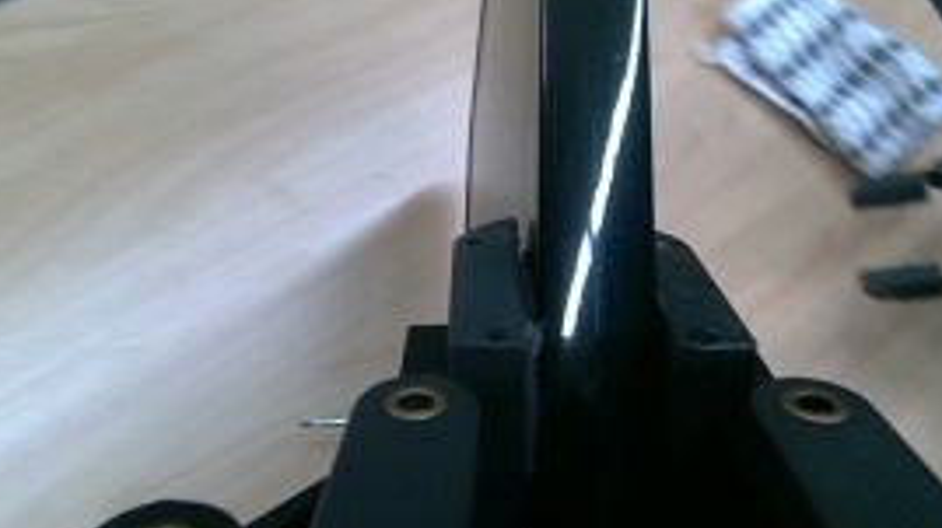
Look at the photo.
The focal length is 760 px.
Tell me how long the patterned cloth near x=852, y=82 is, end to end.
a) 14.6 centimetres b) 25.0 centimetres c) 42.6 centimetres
a
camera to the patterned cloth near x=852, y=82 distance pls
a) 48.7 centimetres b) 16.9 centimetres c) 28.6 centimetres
a
